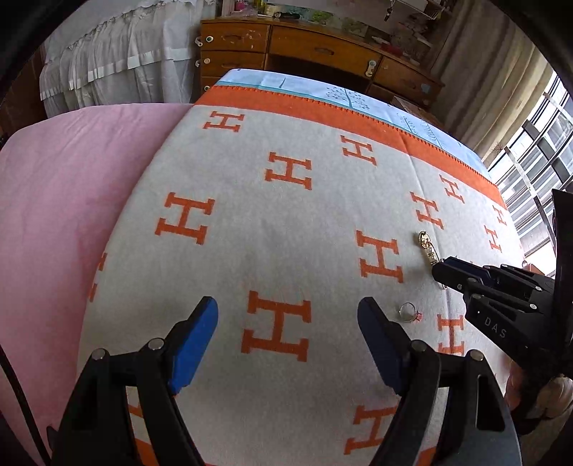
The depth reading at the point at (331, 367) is 13.6 cm.
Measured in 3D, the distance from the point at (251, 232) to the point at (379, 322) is 11.9 cm.
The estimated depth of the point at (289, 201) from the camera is 19.5 cm.
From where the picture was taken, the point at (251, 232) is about 17.4 cm away.
